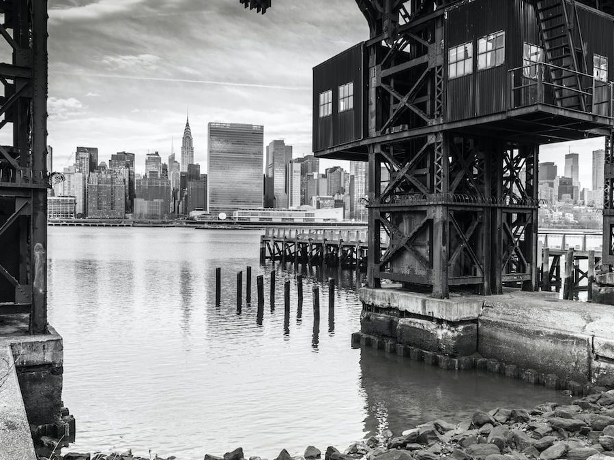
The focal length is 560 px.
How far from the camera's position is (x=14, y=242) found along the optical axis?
12865 millimetres

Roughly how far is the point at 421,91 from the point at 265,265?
4341 centimetres

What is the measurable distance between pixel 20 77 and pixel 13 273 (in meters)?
4.38

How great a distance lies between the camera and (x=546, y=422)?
11046 mm

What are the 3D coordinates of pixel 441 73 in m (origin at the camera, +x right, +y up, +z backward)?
(4.23, 4.90, -17.57)

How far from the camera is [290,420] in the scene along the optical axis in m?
13.5

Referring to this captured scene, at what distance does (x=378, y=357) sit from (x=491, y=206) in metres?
6.17

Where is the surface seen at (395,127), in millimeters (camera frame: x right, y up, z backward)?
(3109, 3621, -19725)

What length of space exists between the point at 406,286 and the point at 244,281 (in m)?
27.4

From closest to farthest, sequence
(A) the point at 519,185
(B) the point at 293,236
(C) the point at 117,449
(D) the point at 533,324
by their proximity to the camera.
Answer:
(C) the point at 117,449 → (D) the point at 533,324 → (A) the point at 519,185 → (B) the point at 293,236

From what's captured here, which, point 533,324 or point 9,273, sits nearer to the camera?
point 9,273

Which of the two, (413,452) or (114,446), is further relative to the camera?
(114,446)

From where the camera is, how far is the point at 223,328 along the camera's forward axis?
83.1 feet

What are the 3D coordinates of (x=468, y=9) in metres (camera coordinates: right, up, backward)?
(4.83, 6.61, -16.75)

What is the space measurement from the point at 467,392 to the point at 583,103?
855 cm

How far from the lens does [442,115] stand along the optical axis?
1718 centimetres

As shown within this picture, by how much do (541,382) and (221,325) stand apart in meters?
15.4

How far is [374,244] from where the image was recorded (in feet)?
67.2

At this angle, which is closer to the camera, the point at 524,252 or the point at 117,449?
the point at 117,449

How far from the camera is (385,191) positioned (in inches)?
771

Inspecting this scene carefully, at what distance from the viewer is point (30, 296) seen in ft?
39.2

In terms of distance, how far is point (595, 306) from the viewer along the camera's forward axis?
15052mm

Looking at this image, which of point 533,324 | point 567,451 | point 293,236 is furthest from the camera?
point 293,236
